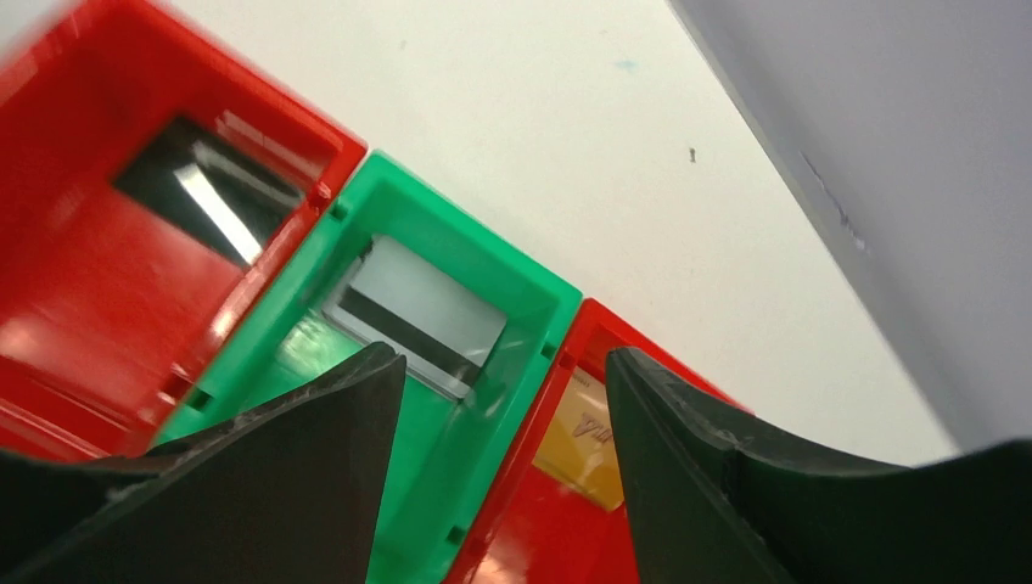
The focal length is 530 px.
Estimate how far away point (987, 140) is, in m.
0.35
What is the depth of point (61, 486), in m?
0.04
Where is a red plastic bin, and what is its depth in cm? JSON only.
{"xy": [73, 329], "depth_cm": 24.5}
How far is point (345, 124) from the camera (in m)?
0.31
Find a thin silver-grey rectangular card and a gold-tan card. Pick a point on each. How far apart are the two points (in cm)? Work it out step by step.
Thin silver-grey rectangular card: at (420, 316), depth ≈ 29.0 cm
Gold-tan card: at (590, 444), depth ≈ 30.8 cm
Offset across the image ≈ 12.3 cm
Depth offset = 30.8 - 29.0 = 1.8 cm
Distance = sqrt(offset across the image^2 + depth offset^2) = sqrt(12.3^2 + 1.8^2) = 12.4 cm
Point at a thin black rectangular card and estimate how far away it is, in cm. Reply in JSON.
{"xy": [207, 195], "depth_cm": 27.5}
